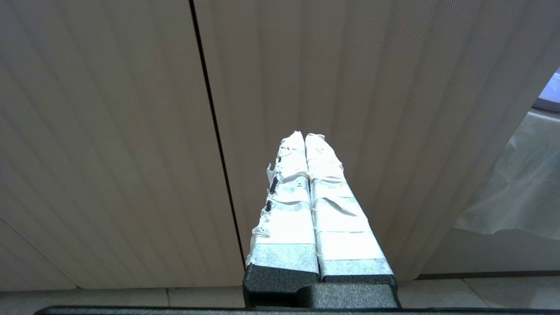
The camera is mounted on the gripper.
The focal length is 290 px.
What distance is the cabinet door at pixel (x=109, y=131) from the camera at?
0.368 m
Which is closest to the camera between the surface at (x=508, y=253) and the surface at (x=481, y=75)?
The surface at (x=481, y=75)
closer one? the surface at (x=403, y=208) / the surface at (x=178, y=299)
The surface at (x=403, y=208)
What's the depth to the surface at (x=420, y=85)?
0.334 m
